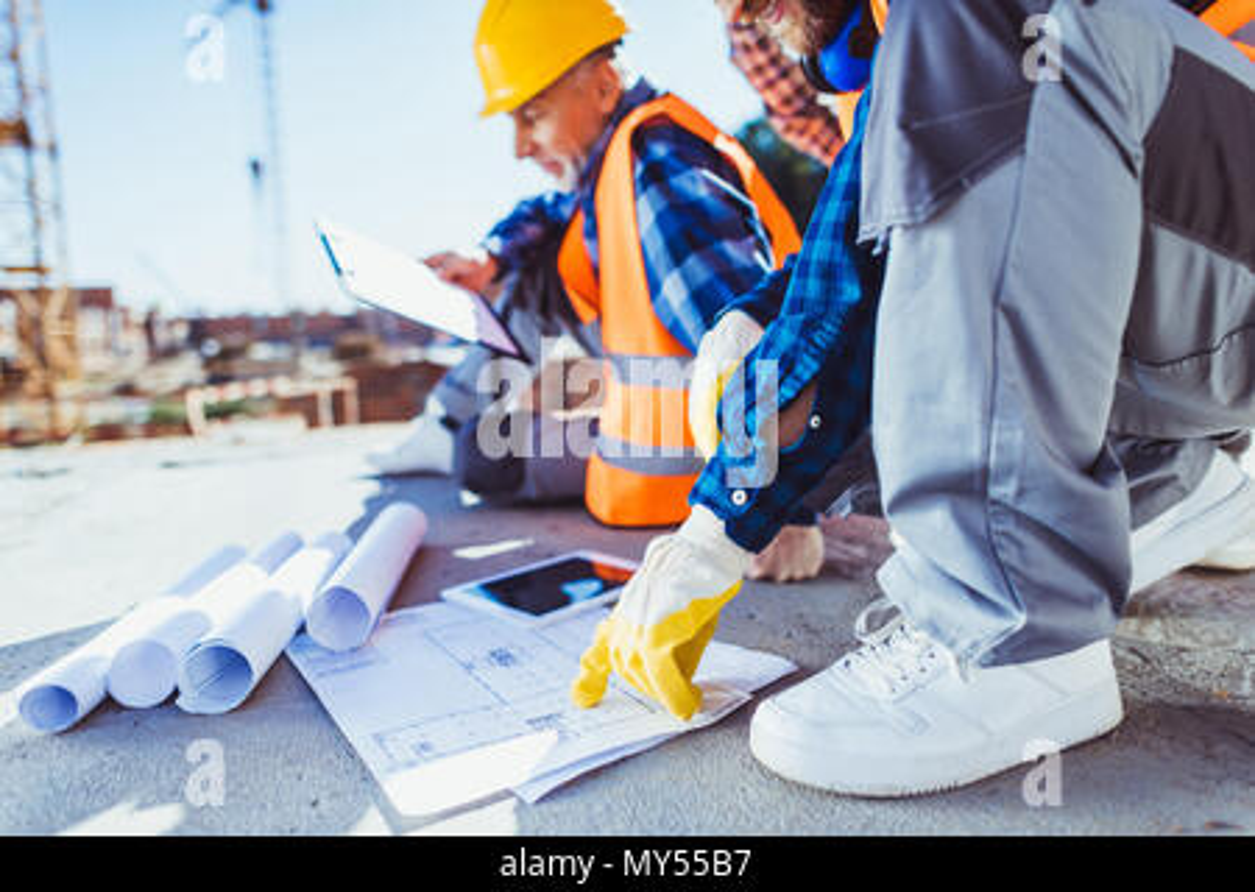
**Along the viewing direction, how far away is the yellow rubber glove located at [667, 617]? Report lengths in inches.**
30.2 in

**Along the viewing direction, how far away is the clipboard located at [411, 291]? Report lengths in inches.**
51.1 in

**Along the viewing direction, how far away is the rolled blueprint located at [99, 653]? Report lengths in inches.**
34.5 in

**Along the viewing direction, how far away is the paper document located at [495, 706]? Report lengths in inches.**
32.8 in

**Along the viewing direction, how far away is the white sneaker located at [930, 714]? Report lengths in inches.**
28.1 in

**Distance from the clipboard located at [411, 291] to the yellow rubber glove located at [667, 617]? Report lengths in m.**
0.712 m

